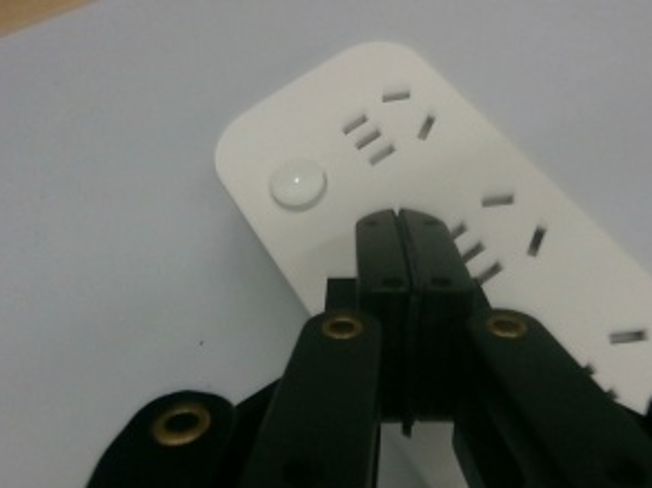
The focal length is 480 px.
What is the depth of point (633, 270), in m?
0.11
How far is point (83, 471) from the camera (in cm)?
13.7
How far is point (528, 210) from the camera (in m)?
0.12
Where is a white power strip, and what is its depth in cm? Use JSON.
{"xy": [368, 139], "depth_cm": 13.0}
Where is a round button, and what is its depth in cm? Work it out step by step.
Location: (299, 179)
Edges: (270, 186), (326, 186)
Size in the image = 326 − 270 = 56 px
Actual size ≈ 1.5 cm
Depth = focal length × actual size ÷ size in the image = 480 × 1.5 ÷ 56 = 12.9 cm
